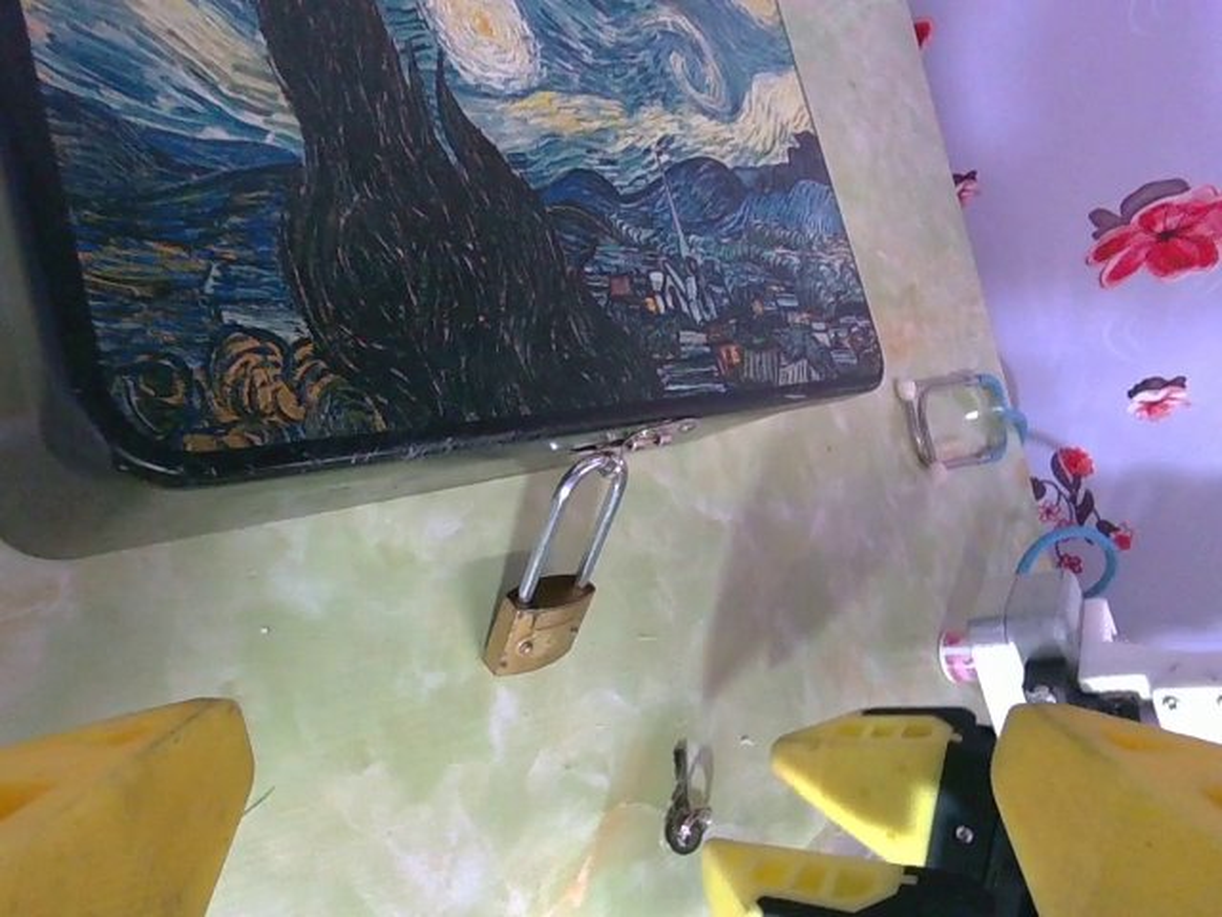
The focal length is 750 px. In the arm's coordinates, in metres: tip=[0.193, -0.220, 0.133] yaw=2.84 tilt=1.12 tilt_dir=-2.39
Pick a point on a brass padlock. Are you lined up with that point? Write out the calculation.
Brass padlock: pixel (541, 616)
Going straight down, the gripper lands at: (254, 719)
Error right in the image ≈ 0.064 m
Error up in the image ≈ 0.030 m
Image right, in the arm's axes = (cos(yaw), sin(yaw)) = (cos(2.84), sin(2.84)) = (-0.955, 0.297)
Image up, in the arm's axes = (-sin(yaw), cos(yaw)) = (-0.297, -0.955)
Move = error right * image right + error up * image up = 0.064 * (-0.955, 0.297) + 0.030 * (-0.297, -0.955) = (-0.070, -0.010) m
New position = tip + move = (0.193, -0.220) + (-0.070, -0.010) = (0.123, -0.230) m
Length of the move = sqrt((-0.070)^2 + (-0.010)^2) = 0.071 m
Lined up (within 0.02 m)? 0.071 >= 0.02, so no
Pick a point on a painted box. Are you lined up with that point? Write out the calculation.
Painted box: pixel (340, 230)
Going straight down, the gripper lands at: (254, 719)
Error right in the image ≈ -0.033 m, ignoring height (the point only appears right of the landing spot because of the viewpoint)
Error up in the image ≈ 0.072 m
Image right, in the arm's axes = (cos(yaw), sin(yaw)) = (cos(2.84), sin(2.84)) = (-0.955, 0.297)
Image up, in the arm's axes = (-sin(yaw), cos(yaw)) = (-0.297, -0.955)
Move = error right * image right + error up * image up = -0.033 * (-0.955, 0.297) + 0.072 * (-0.297, -0.955) = (0.010, -0.079) m
New position = tip + move = (0.193, -0.220) + (0.010, -0.079) = (0.203, -0.299) m
Length of the move = sqrt(0.010^2 + (-0.079)^2) = 0.080 m
Lined up (within 0.02 m)? 0.080 >= 0.02, so no
